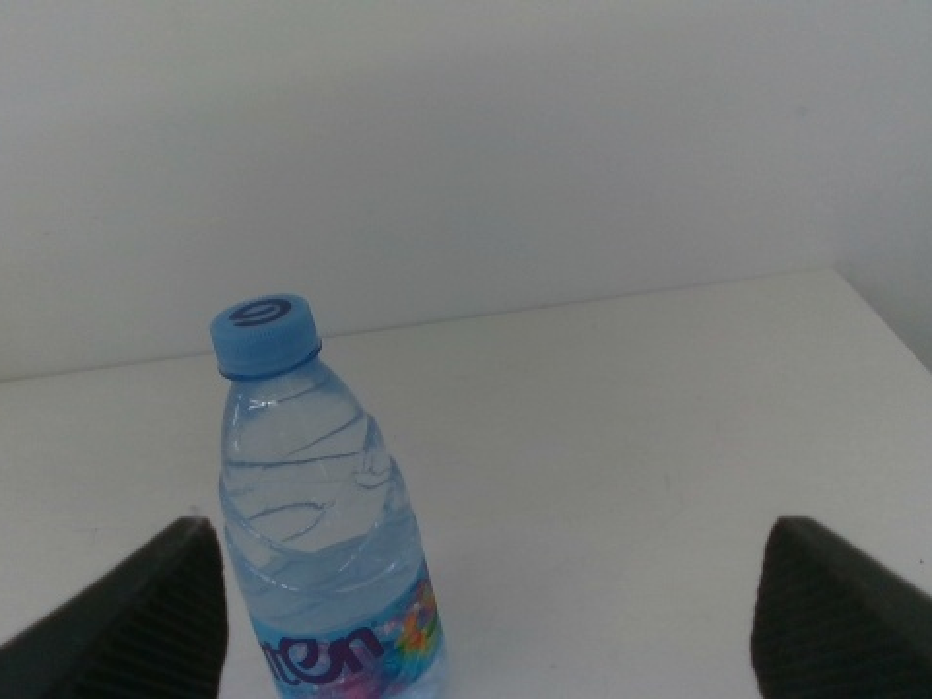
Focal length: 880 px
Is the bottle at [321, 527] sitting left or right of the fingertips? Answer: left
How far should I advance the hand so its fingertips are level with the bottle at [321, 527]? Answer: 0.14 m
